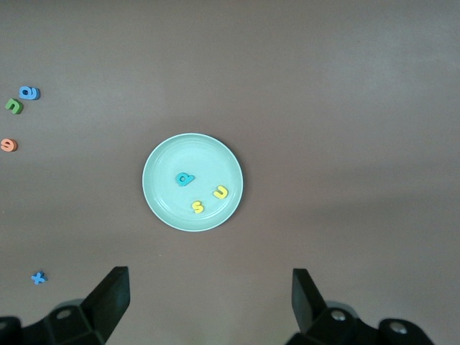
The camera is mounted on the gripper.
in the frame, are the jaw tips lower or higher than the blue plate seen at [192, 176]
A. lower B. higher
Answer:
A.
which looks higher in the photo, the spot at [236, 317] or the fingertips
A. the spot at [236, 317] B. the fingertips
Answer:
B.
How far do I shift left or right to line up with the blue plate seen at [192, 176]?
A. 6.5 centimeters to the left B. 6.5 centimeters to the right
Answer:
A.
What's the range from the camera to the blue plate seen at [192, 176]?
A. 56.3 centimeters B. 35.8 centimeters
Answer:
A.
